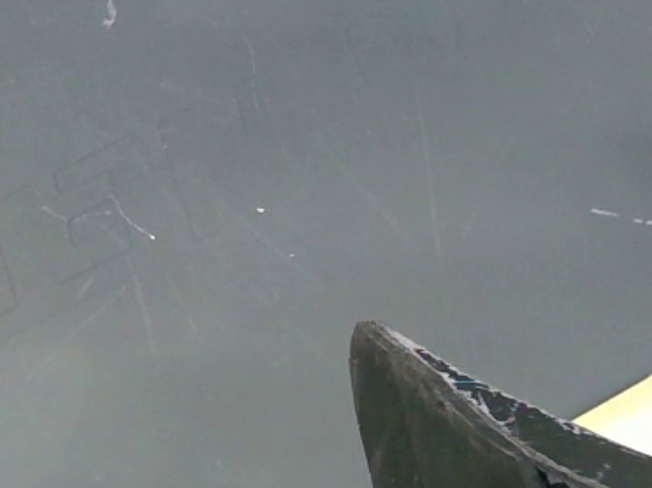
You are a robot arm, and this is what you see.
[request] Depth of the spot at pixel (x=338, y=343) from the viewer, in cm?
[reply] roughly 28 cm
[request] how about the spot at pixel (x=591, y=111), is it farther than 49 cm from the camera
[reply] no
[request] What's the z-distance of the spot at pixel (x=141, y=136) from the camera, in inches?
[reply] roughly 11 in
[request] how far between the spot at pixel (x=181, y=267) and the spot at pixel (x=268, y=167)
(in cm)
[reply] roughly 5 cm
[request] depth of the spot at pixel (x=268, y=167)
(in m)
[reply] roughly 0.28 m
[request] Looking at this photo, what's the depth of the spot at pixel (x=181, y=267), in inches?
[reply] roughly 11 in
